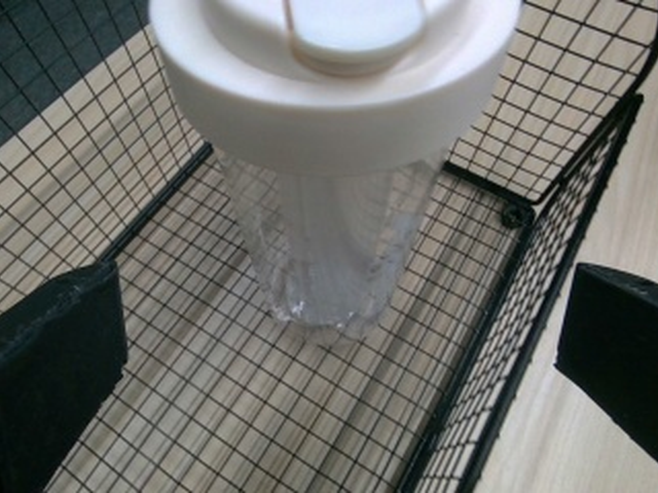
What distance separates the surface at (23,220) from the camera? Roughly 27.7 cm from the viewpoint.
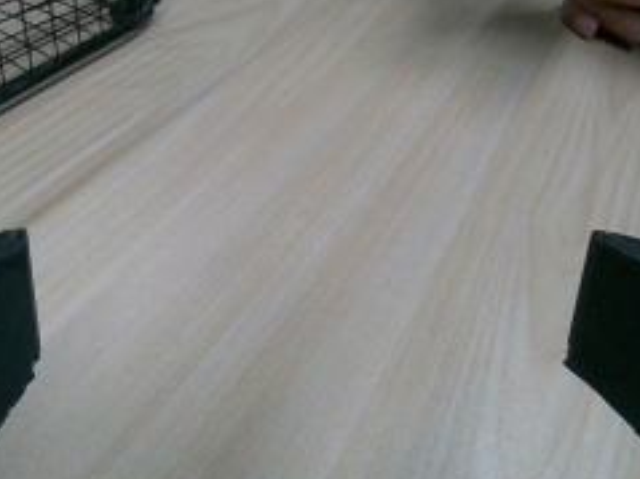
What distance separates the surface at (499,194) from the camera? Roughly 22.0 cm from the viewpoint.
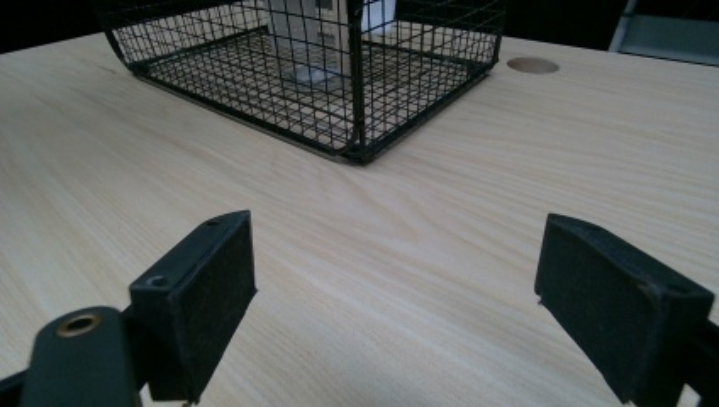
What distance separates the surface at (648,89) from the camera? Roughly 30.5 cm from the viewpoint.
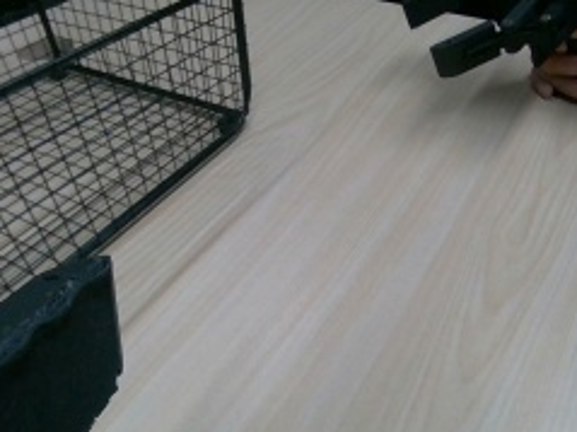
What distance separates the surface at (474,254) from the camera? Roughly 27.6 cm from the viewpoint.
